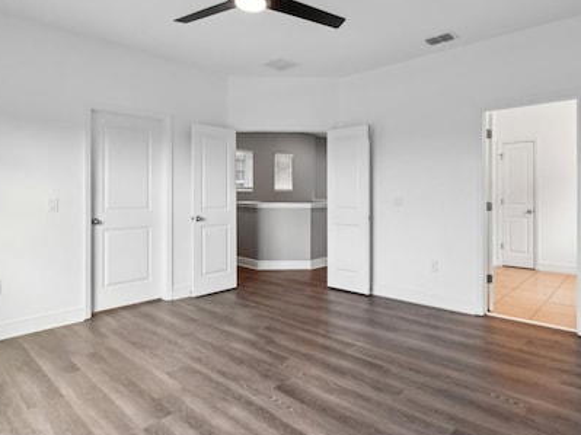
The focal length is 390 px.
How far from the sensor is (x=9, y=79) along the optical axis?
11.1 ft

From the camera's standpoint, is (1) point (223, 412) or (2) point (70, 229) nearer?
(1) point (223, 412)

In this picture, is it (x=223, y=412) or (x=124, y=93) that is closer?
(x=223, y=412)

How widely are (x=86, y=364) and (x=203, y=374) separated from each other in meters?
0.89

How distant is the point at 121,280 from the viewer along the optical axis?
4.23m

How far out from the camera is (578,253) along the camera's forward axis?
3253 mm

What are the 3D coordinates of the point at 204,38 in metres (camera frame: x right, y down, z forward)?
(-0.84, -1.78, 3.81)

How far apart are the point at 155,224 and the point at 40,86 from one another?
172 centimetres

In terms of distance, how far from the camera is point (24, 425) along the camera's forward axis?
2.13m

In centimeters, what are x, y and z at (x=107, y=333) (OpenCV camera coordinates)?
(-160, 101, 347)

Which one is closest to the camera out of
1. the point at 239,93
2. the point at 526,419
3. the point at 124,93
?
the point at 526,419

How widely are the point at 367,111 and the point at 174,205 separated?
2.60 metres

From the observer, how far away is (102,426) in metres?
2.09

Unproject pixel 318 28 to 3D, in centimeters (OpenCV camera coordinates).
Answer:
(26, -176, 353)

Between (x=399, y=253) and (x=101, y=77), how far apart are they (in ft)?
12.2

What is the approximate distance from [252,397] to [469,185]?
292cm

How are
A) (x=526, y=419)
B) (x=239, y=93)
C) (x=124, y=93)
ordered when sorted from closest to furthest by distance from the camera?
1. (x=526, y=419)
2. (x=124, y=93)
3. (x=239, y=93)

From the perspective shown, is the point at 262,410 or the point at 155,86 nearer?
the point at 262,410

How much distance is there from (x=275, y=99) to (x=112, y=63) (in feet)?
6.37

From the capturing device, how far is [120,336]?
3.39 m

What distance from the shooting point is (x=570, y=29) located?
321 cm

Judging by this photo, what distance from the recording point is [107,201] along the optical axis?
13.4ft

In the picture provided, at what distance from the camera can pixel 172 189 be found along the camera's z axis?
4.51 metres
